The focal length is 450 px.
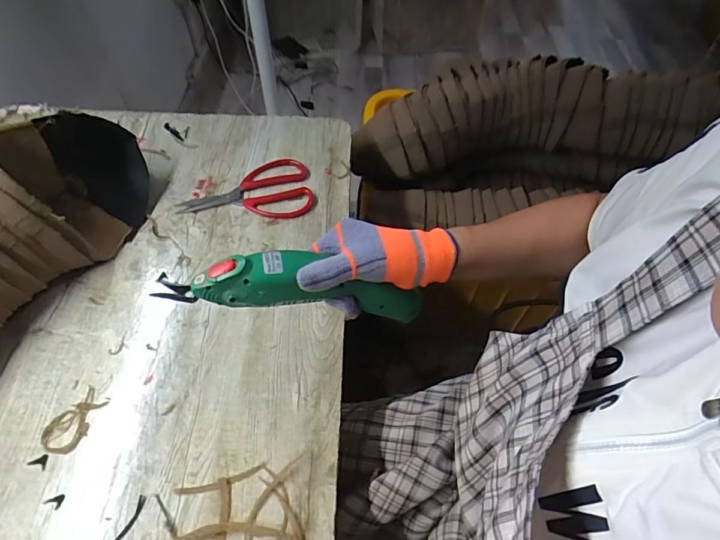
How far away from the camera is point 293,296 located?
1.274 ft

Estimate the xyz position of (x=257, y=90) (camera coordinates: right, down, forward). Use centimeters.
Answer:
(-31.8, -55.8, 139.5)

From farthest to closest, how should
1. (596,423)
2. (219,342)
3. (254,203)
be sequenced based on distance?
(254,203), (219,342), (596,423)

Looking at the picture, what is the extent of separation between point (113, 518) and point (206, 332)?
200mm

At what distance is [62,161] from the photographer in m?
0.561

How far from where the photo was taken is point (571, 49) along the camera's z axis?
2381 mm

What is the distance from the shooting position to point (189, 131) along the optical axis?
0.742m

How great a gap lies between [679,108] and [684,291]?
844mm

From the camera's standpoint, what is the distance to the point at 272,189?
66.3 cm

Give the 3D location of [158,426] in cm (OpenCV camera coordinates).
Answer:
(-20.9, 16.2, 46.5)

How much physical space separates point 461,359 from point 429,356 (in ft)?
0.265

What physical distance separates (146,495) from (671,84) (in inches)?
42.39

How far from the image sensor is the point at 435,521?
481 mm

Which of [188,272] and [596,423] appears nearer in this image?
[596,423]

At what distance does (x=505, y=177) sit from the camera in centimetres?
102.0

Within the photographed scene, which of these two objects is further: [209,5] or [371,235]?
[209,5]

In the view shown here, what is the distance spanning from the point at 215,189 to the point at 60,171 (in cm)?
19.3

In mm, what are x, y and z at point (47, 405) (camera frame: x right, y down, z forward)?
(-332, 144, 478)

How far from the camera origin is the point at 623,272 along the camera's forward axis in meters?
0.284

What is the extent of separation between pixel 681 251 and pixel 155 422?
479 millimetres

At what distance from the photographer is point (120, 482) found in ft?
1.421

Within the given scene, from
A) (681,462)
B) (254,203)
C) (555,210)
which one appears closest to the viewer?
(681,462)

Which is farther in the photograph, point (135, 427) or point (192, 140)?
point (192, 140)
